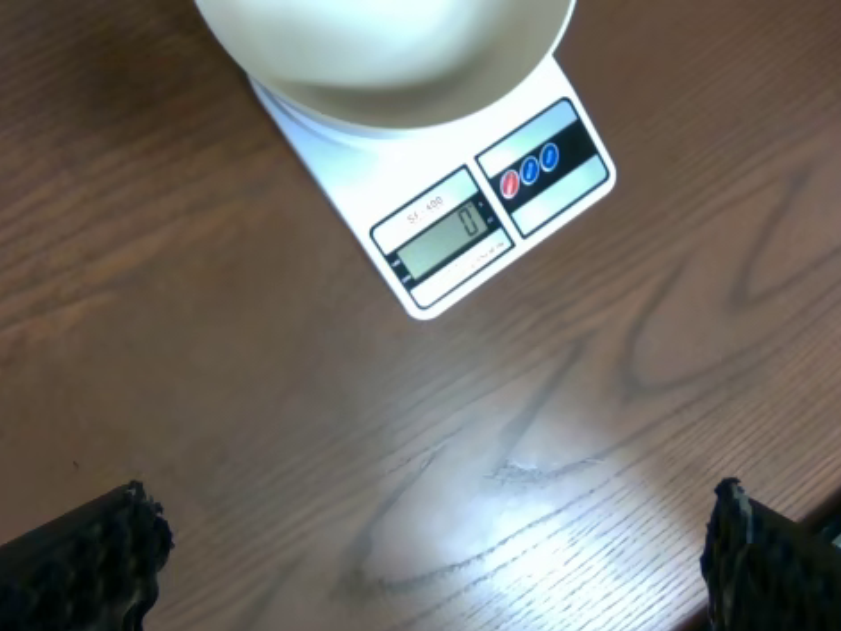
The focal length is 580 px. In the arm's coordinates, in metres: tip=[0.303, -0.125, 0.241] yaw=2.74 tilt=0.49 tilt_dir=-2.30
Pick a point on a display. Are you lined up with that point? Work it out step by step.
Display: pixel (461, 226)
Where the gripper would land: (367, 382)
Error right in the image ~ 0.051 m
Error up in the image ~ 0.090 m
Image right, in the arm's axes = (cos(yaw), sin(yaw)) = (cos(2.74), sin(2.74)) = (-0.920, 0.391)
Image up, in the arm's axes = (-sin(yaw), cos(yaw)) = (-0.391, -0.920)
Move = error right * image right + error up * image up = 0.051 * (-0.920, 0.391) + 0.090 * (-0.391, -0.920) = (-0.082, -0.063) m
New position = tip + move = (0.303, -0.125) + (-0.082, -0.063) = (0.221, -0.188) m
Distance to move = sqrt((-0.082)**2 + (-0.063)**2) = 0.103 m
Lined up (within 0.02 m)? 0.103 >= 0.02, so no
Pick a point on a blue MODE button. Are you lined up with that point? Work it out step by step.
Blue MODE button: pixel (549, 158)
Where the gripper would land: (367, 382)
Error right in the image ~ 0.102 m
Error up in the image ~ 0.131 m
Image right, in the arm's axes = (cos(yaw), sin(yaw)) = (cos(2.74), sin(2.74)) = (-0.920, 0.391)
Image up, in the arm's axes = (-sin(yaw), cos(yaw)) = (-0.391, -0.920)
Move = error right * image right + error up * image up = 0.102 * (-0.920, 0.391) + 0.131 * (-0.391, -0.920) = (-0.145, -0.081) m
New position = tip + move = (0.303, -0.125) + (-0.145, -0.081) = (0.158, -0.206) m
Distance to move = sqrt((-0.145)**2 + (-0.081)**2) = 0.166 m
Lined up (within 0.02 m)? 0.166 >= 0.02, so no
